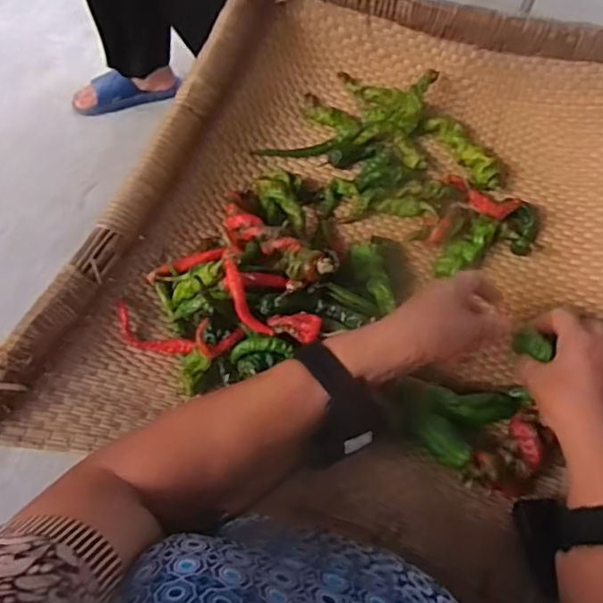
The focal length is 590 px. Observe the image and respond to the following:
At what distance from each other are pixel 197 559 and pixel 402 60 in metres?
0.63

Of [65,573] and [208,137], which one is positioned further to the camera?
[208,137]

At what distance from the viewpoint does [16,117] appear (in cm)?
140.6

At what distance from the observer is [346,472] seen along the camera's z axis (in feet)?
1.68

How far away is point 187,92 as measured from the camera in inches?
24.61

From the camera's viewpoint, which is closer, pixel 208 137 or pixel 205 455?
pixel 205 455

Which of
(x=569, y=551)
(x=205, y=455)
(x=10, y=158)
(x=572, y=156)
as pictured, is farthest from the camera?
(x=10, y=158)

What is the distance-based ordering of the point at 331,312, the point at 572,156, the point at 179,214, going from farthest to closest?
the point at 572,156 > the point at 179,214 > the point at 331,312

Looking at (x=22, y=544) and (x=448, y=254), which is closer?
(x=22, y=544)

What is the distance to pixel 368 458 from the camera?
514 mm

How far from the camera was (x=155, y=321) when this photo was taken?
588mm

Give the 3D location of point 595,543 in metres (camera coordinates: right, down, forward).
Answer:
(0.201, 0.166, 0.428)

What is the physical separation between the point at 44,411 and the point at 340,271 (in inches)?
12.56

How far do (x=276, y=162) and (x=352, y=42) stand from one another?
0.18m

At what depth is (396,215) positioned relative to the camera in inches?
26.87

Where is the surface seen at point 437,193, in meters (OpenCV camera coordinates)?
(0.151, -0.120, 0.664)

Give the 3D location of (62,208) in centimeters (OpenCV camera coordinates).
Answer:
(-52.1, -20.2, 126.2)

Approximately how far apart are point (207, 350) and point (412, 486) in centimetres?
21.2

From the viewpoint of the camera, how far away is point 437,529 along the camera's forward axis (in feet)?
1.62

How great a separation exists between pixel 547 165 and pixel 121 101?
3.503 ft

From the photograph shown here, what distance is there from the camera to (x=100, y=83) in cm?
138.5

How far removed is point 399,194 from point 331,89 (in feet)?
0.61

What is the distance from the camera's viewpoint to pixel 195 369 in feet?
1.77
